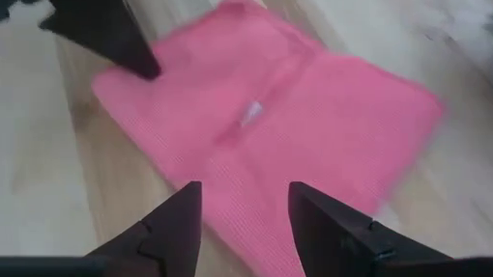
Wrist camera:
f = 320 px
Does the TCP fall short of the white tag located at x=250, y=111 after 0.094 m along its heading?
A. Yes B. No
A
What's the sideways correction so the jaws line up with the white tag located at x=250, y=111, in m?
right by 0.014 m
